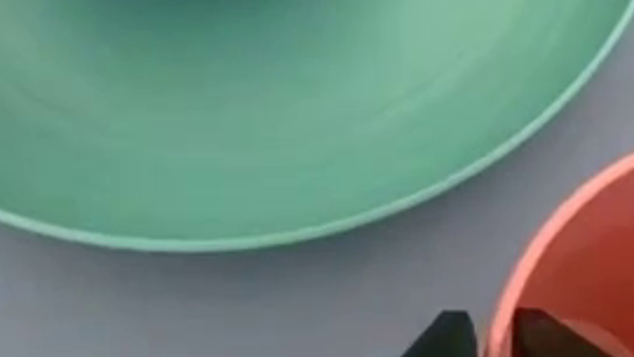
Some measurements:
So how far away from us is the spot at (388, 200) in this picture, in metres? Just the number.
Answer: 0.181
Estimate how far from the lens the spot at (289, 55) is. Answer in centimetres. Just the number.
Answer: 22.1
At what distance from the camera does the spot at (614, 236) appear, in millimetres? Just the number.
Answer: 124
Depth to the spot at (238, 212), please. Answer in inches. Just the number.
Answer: 7.9
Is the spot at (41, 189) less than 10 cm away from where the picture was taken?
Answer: no
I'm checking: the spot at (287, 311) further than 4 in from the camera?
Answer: yes
